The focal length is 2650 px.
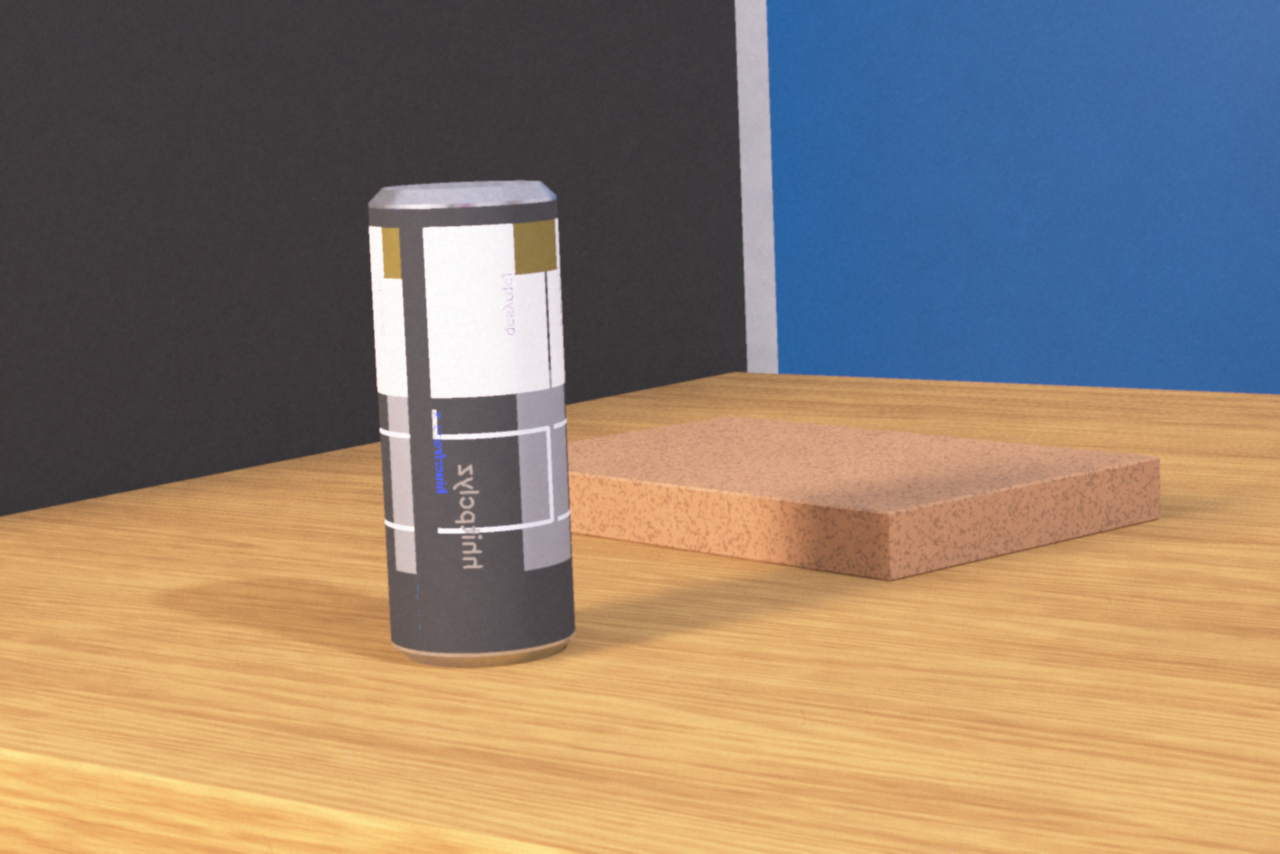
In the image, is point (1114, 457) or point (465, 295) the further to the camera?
point (1114, 457)

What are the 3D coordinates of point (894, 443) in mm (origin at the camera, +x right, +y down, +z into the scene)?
(95, 6, 992)

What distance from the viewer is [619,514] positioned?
93.5 cm

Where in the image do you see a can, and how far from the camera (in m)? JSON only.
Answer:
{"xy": [472, 421], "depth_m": 0.730}

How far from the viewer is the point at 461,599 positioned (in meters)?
0.736

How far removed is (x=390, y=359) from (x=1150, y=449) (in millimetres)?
465

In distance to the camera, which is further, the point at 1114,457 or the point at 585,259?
the point at 585,259

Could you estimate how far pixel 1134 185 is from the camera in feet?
7.238

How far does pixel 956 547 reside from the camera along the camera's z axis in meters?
0.863

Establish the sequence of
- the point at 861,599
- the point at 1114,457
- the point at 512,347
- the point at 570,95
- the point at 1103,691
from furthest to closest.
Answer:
the point at 570,95
the point at 1114,457
the point at 861,599
the point at 512,347
the point at 1103,691

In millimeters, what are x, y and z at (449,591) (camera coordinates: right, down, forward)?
(-53, 46, 737)

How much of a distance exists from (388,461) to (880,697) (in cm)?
15.7

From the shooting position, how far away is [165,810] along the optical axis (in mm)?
635

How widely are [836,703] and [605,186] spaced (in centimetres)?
70.0

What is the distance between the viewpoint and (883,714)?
2.201 feet

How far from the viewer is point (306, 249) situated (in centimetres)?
118.0

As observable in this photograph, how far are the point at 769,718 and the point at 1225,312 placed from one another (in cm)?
157.5

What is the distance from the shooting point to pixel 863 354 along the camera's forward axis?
2.386m
